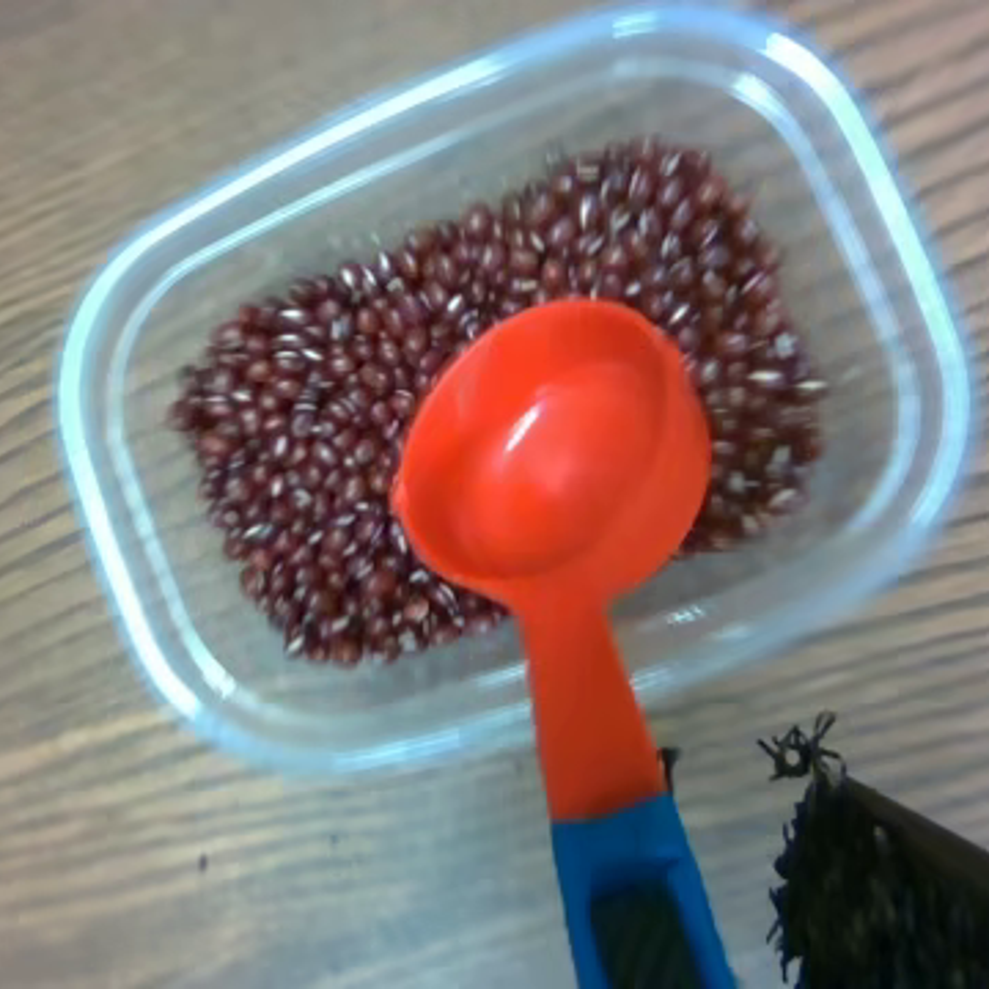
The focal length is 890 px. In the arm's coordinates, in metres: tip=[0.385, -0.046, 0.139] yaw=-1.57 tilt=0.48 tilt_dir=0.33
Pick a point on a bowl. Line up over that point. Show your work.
Bowl: pixel (704, 78)
Where the gripper would land: (447, 654)
Gap right in the picture ~ 0.050 m
Gap up in the picture ~ 0.114 m
Picture right, in the arm's axes = (cos(yaw), sin(yaw)) = (cos(-1.57), sin(-1.57)) = (0.001, -1.000)
Picture up, in the arm's axes = (-sin(yaw), cos(yaw)) = (1.000, 0.001)
Move = gap right * picture right + gap up * picture up = 0.050 * (0.001, -1.000) + 0.114 * (1.000, 0.001) = (0.114, -0.050) m
Target = tip + move = (0.385, -0.046) + (0.114, -0.050) = (0.499, -0.096) m
Length of the move = sqrt(0.114**2 + (-0.050)**2) = 0.124 m
Lined up to begin with (within 0.02 m)? 0.124 >= 0.02, so no
